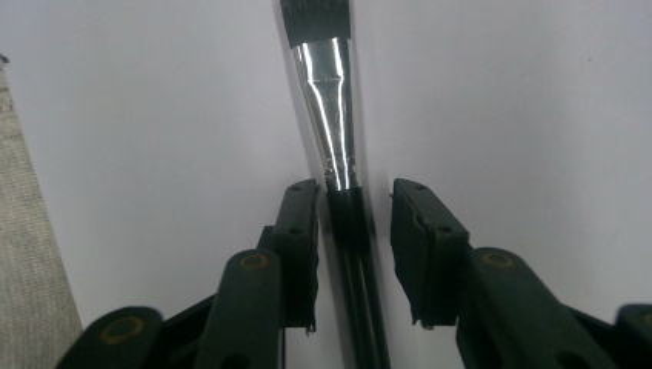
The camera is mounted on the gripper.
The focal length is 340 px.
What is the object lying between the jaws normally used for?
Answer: It is normally used for applying paint.
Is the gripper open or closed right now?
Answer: The gripper is open.
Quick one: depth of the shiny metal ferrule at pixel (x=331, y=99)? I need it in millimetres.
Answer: 90 mm
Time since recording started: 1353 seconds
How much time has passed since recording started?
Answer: 1353 seconds have passed since recording started.
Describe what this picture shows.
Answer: A flat paintbrush with dark bristles, a silver metal band and a black handle lies on a white surface between the two black jaws of a gripper.
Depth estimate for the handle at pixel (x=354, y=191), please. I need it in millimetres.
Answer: 95 mm
